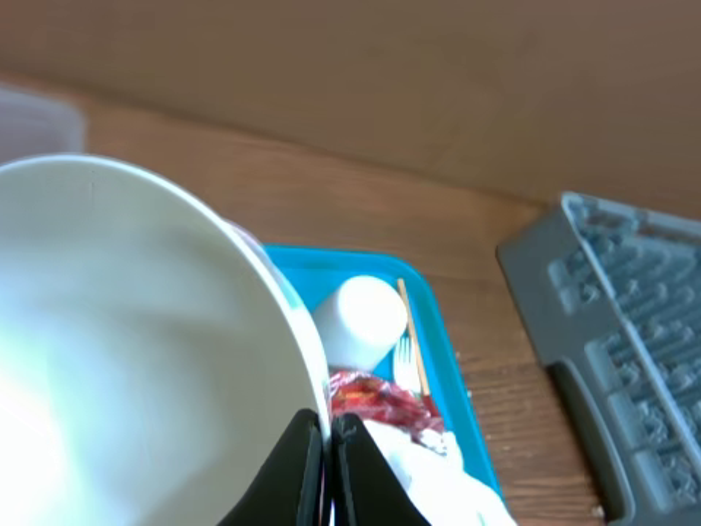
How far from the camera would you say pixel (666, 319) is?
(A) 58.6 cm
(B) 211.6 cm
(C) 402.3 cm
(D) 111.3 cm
A

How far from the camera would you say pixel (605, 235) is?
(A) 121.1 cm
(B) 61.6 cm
B

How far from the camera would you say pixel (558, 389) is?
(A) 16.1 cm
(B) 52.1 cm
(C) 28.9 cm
B

